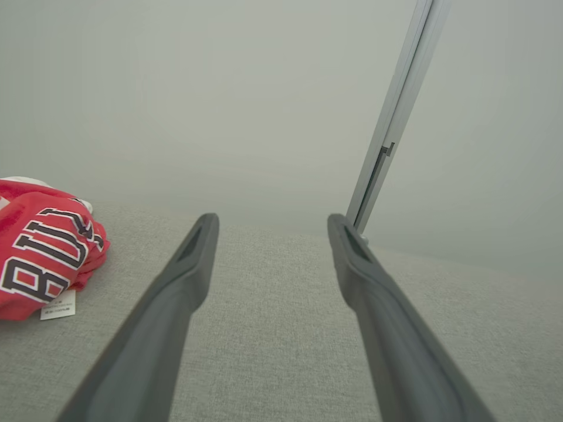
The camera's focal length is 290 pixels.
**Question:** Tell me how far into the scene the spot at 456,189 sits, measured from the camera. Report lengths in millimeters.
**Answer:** ~738 millimeters

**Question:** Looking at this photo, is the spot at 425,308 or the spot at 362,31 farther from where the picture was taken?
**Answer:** the spot at 362,31

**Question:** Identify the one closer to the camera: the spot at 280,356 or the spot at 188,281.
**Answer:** the spot at 188,281

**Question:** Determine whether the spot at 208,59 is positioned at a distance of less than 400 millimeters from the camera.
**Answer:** no

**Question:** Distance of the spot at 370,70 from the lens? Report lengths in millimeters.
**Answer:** ~626 millimeters

